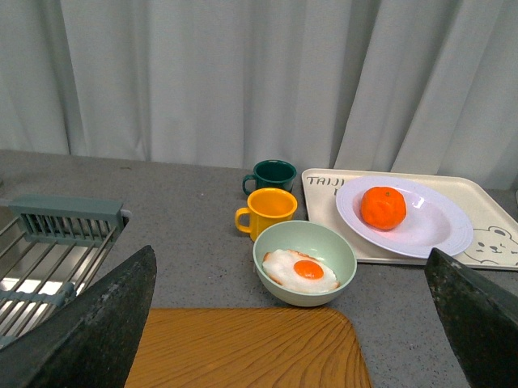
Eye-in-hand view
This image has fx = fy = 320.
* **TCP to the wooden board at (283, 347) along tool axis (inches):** 5.8
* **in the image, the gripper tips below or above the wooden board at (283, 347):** above
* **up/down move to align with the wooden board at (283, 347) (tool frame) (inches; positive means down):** +10.0
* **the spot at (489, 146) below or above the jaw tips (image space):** above
